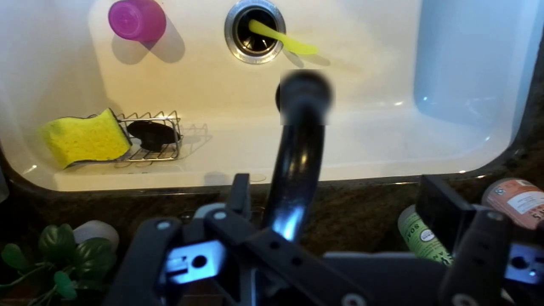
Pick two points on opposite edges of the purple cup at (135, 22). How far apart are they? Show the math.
Physical span ≈ 10.1 cm
Opposite edges: (109, 22), (166, 22)
Span in pixels = 166 − 109 = 57 px
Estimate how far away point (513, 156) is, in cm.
41.9
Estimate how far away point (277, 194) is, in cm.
14.8
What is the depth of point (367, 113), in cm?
60.1
